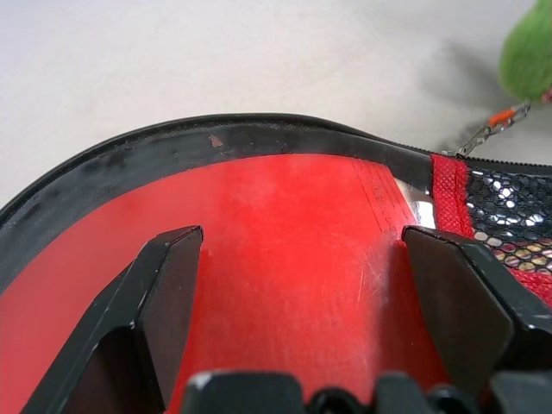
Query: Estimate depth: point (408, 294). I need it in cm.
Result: 9.7
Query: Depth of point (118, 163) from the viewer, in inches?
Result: 5.3
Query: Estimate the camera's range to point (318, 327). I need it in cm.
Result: 9.4
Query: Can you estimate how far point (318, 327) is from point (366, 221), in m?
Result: 0.041
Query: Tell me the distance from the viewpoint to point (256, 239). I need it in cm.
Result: 11.3
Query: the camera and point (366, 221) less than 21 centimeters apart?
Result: Yes
